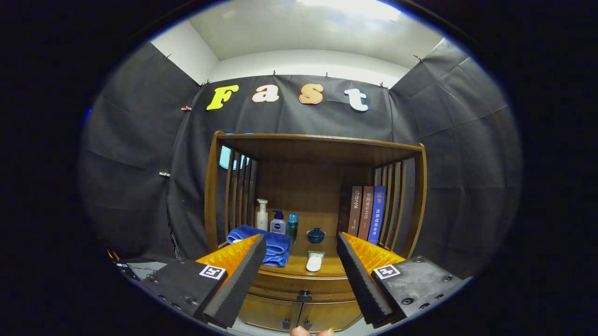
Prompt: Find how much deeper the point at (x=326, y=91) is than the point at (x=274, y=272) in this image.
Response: About 80.5 cm

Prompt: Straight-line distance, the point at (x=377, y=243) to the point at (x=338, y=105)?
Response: About 111.5 cm

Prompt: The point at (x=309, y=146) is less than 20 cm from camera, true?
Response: No

